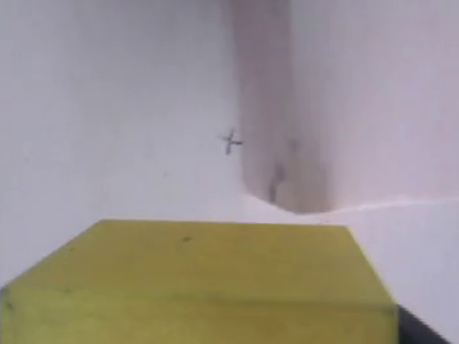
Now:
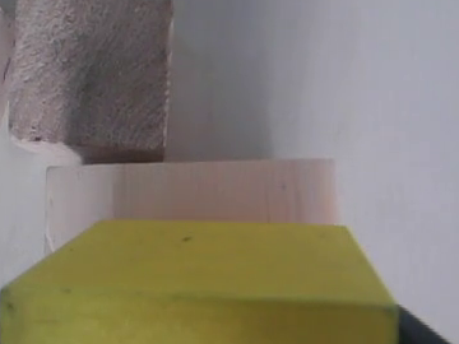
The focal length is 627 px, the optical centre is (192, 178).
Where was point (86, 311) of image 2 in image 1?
moved
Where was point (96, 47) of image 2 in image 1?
out of view
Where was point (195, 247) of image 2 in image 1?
moved
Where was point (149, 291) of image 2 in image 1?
moved
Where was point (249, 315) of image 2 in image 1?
moved
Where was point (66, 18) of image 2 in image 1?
out of view
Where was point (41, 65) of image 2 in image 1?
out of view
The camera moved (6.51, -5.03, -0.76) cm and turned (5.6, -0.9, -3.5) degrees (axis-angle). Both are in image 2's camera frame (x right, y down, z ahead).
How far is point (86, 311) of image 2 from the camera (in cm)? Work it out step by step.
Same point in image 1: it moved, so can't triangulate
Depth by eye ≈ 8.7 cm
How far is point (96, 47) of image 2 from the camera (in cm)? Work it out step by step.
Same point in image 1: out of view, so can't triangulate
Depth by eye ≈ 20.2 cm
